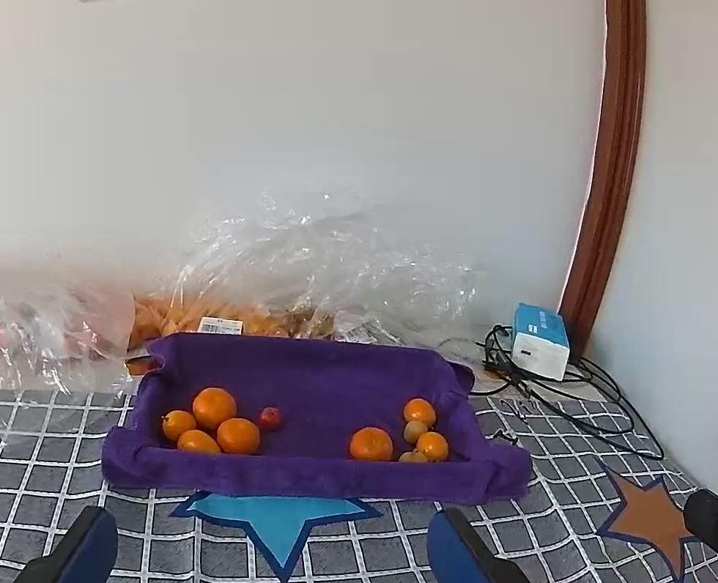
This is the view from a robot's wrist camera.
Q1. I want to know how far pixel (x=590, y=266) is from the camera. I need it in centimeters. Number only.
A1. 76.0

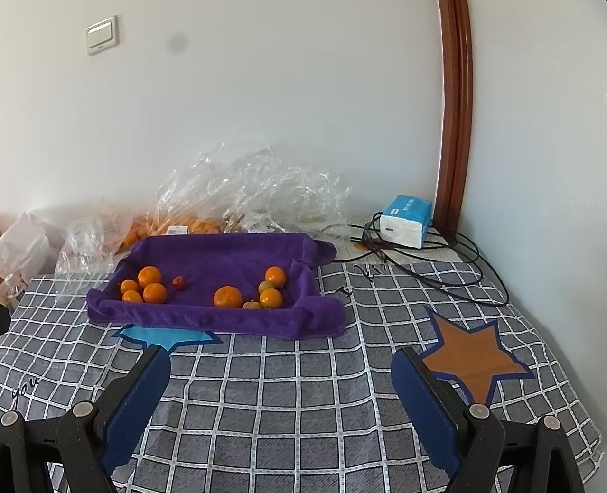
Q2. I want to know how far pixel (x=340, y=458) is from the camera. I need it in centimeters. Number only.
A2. 22.2

